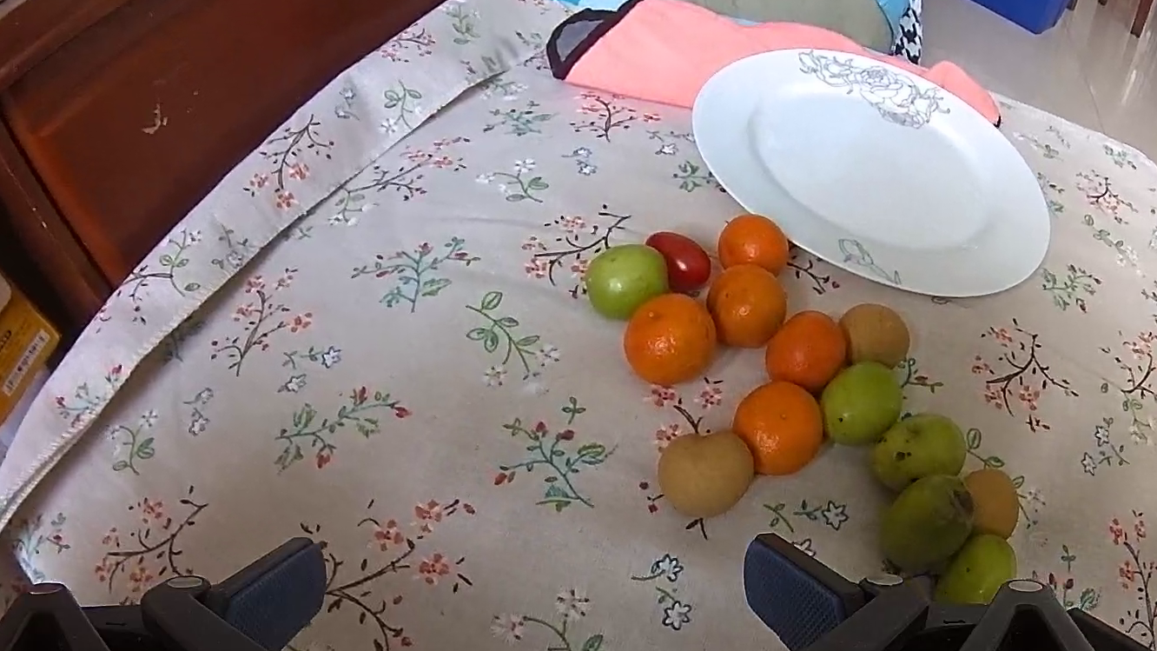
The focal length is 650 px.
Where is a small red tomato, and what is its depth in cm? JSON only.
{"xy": [689, 265], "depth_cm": 25.6}
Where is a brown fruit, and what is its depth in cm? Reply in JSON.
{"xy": [876, 336], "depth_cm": 22.0}
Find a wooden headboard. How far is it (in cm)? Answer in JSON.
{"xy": [100, 101], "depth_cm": 23.2}
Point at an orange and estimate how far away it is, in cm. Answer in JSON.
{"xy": [776, 418], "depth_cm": 20.2}
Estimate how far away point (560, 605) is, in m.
0.197
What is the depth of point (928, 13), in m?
1.202
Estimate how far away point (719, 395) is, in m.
0.236
